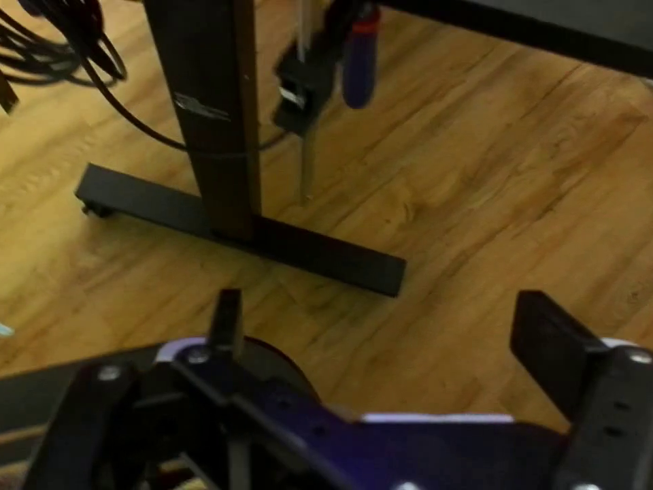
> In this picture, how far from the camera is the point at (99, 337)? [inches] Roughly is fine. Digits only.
35
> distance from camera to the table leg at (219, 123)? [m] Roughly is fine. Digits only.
0.53
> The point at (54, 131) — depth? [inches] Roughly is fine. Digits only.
40
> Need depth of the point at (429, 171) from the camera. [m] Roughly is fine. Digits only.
1.08
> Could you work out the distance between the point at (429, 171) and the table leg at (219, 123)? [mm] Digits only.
640
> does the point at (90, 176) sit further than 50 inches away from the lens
no
